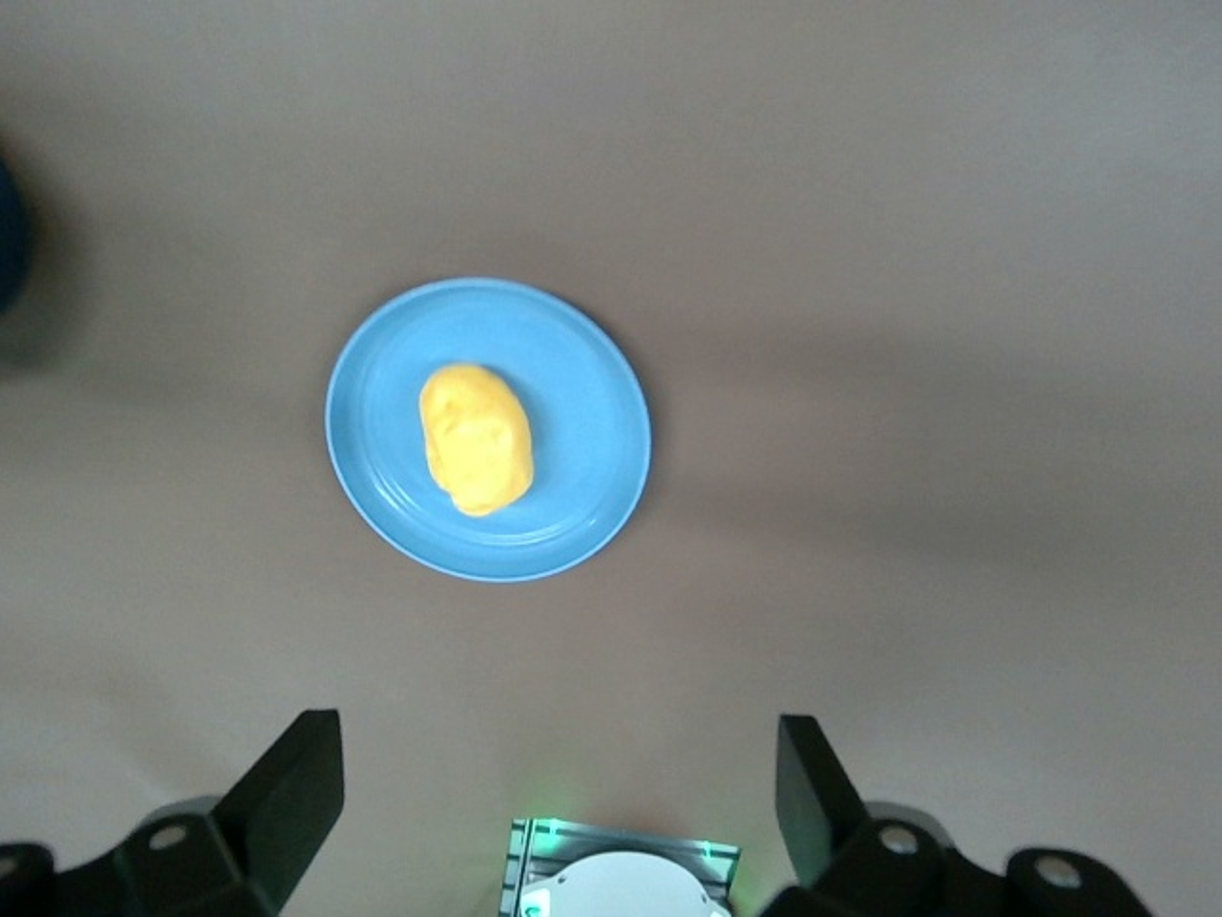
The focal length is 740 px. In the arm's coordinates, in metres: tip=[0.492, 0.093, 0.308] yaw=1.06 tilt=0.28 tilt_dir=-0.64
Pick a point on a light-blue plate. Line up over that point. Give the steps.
Light-blue plate: at (569, 377)
Where the gripper would land: (609, 369)
Gap right in the picture: about -0.024 m
Gap up in the picture: about -0.006 m
Picture right, in the arm's axes = (cos(yaw), sin(yaw)) = (cos(1.06), sin(1.06)) = (0.489, 0.872)
Picture up, in the arm's axes = (-sin(yaw), cos(yaw)) = (-0.872, 0.489)
Move = gap right * picture right + gap up * picture up = -0.024 * (0.489, 0.872) + (-0.006) * (-0.872, 0.489) = (-0.007, -0.024) m
Target = tip + move = (0.492, 0.093) + (-0.007, -0.024) = (0.485, 0.069) m
Length of the move = sqrt((-0.007)^2 + (-0.024)^2) = 0.025 m
Lined up before moving (within 0.02 m)? 0.025 >= 0.02, so no
